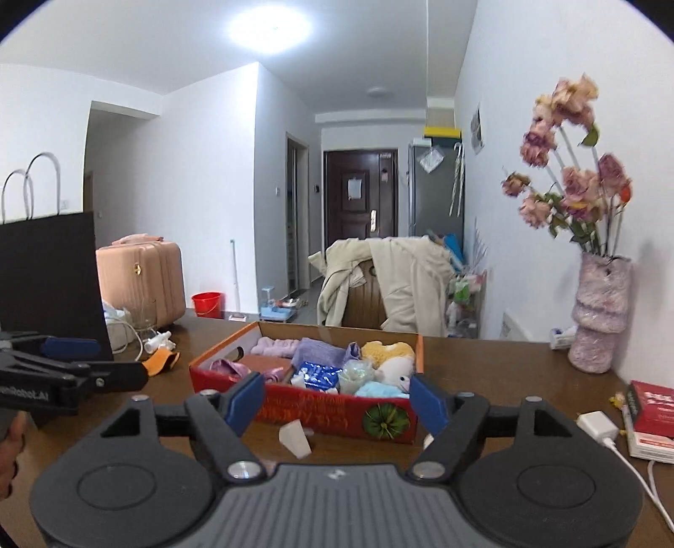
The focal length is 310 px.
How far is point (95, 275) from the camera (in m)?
0.469
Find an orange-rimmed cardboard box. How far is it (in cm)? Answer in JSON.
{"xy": [389, 419], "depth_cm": 35.4}
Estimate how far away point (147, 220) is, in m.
3.118
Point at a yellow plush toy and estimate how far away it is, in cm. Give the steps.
Position in the image: (373, 350)
Endpoints: (362, 357), (412, 349)
Size in pixels = √((412 − 362)² + (357 − 349)²) = 51 px
Actual size ≈ 8.6 cm
Distance from the camera = focal length × actual size / size in pixels = 310 × 8.6 / 51 = 52.3 cm
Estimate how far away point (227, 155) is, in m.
2.712
